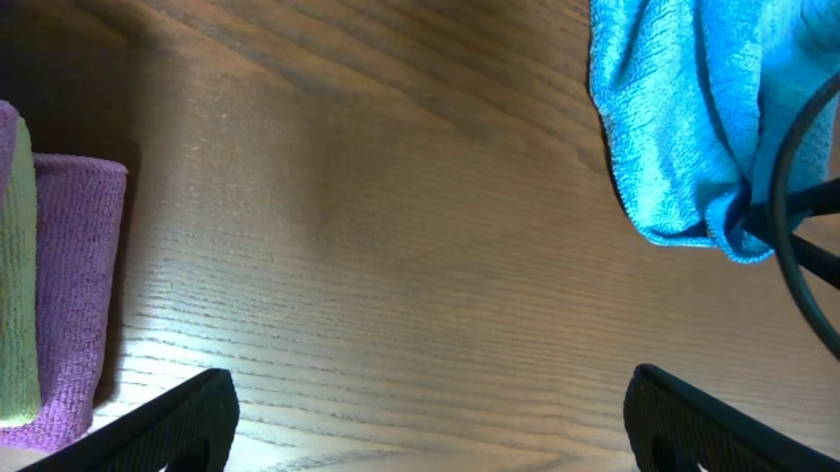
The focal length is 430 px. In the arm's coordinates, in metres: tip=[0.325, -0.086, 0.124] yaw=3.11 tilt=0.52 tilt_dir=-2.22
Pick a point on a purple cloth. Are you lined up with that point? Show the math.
Purple cloth: pixel (72, 289)
Going straight down, the gripper lands at: (341, 291)
Gap right in the picture ≈ -0.107 m
Gap up in the picture ≈ 0.010 m
Picture right, in the arm's axes = (cos(yaw), sin(yaw)) = (cos(3.11), sin(3.11)) = (-1.000, 0.032)
Picture up, in the arm's axes = (-sin(yaw), cos(yaw)) = (-0.032, -1.000)
Move = gap right × picture right + gap up × picture up = -0.107 × (-1.000, 0.032) + 0.010 × (-0.032, -1.000) = (0.107, -0.013) m
Target = tip + move = (0.325, -0.086) + (0.107, -0.013) = (0.432, -0.099) m
Length of the move = √(0.107² + (-0.013)²) = 0.108 m
Lined up (within 0.02 m)? 0.108 ≥ 0.02, so no
